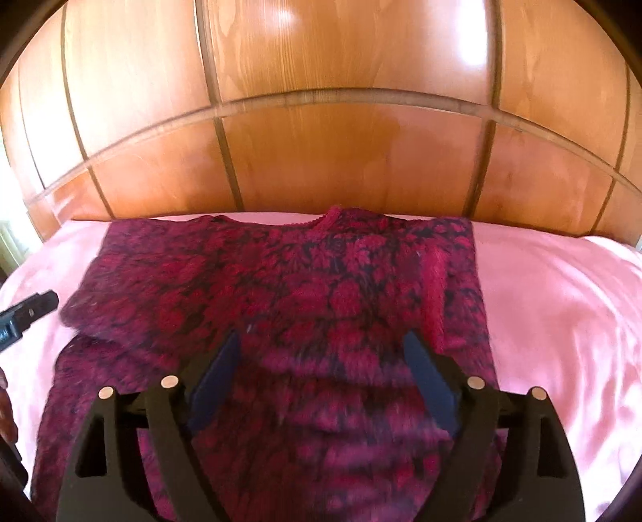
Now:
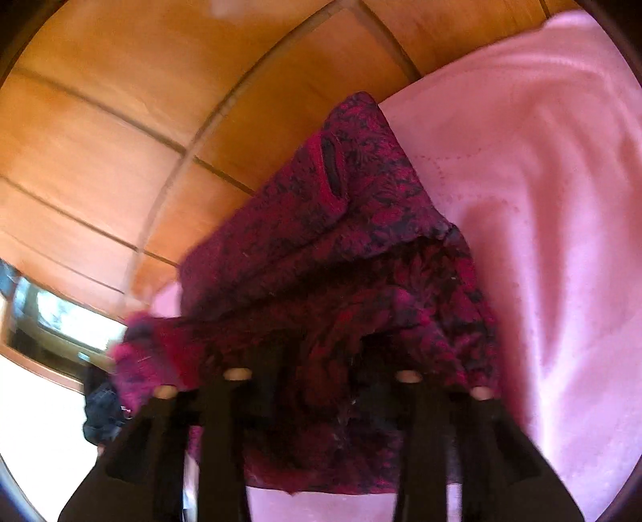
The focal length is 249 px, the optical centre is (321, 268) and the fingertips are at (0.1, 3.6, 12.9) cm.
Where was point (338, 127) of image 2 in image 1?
[446, 247]
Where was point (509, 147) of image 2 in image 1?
[546, 356]
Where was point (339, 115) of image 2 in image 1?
[449, 233]
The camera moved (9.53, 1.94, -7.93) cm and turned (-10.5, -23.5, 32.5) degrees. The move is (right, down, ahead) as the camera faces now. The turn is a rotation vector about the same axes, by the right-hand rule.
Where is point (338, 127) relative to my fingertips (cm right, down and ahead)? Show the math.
Match in image 1: (446, 247)
Lens distortion: large, but it mostly cancels out here
Without the rotation = (446, 247) rotated by (10.5, 23.5, -32.5) degrees = (562, 53)
Shift in x = 562 - 338 = 224 px
Pixels from centre = 562 - 321 = 241 px
Depth = (focal length × move right - pixels from centre × move ahead) / shift = (249 × 9.53 - 241 × (-7.93)) / 224 = (2372.97 - (-1911.13)) / 224 = 4284.1 / 224 = 19.1 cm
Right of the camera ≈ 1.4 cm
Down from the camera ≈ -12.2 cm
From the fingertips = (right, down, depth) - fingertips = (1.4, -12.2, 19.1) - (0.1, 3.6, 12.9) = (1.3, -15.8, 6.2) cm
Between the fingers? no
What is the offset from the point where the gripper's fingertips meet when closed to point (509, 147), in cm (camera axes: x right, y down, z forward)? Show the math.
Match in image 1: (546, 356)
Lens distortion: too large to triangulate
Estimated depth ≈ 12.2 cm
Right of the camera ≈ 13.3 cm
Down from the camera ≈ -8.6 cm
From the fingertips = (right, down, depth) - fingertips = (13.3, -8.6, 12.2) - (0.1, 3.6, 12.9) = (13.2, -12.2, -0.7) cm
Between the fingers? no
